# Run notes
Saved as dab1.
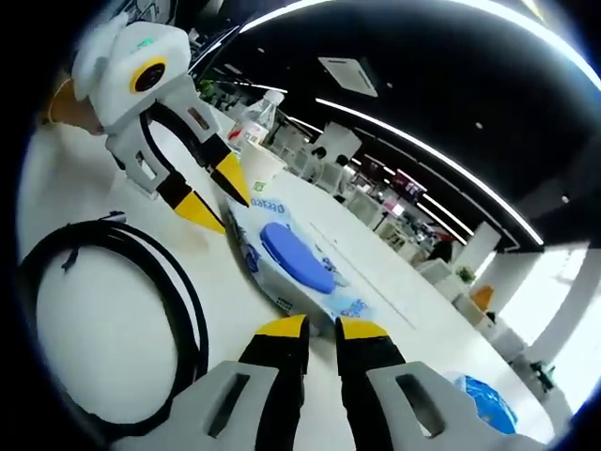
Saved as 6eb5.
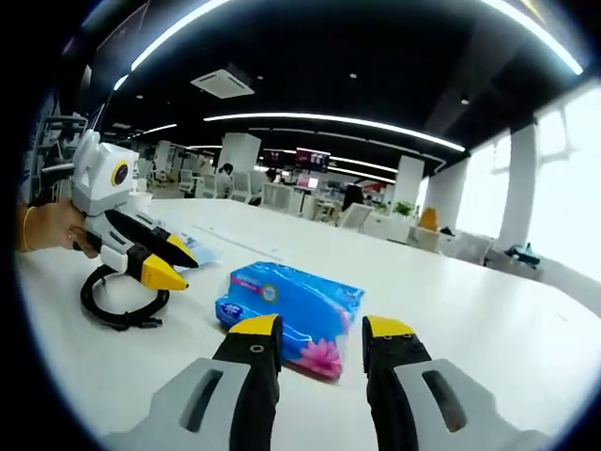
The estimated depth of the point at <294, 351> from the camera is 136 mm.
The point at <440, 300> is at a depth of 341 mm.
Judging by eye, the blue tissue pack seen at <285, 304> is 160 mm from the camera.
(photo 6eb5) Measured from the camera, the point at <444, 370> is 46 mm away.
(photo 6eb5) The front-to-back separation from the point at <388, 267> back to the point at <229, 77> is 1691 mm.
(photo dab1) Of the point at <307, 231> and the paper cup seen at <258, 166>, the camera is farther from the point at <307, 231>.
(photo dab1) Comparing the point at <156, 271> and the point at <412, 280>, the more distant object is the point at <412, 280>.
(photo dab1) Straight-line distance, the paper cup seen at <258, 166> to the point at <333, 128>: 4793 mm.
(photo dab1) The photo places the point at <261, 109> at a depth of 293 mm.
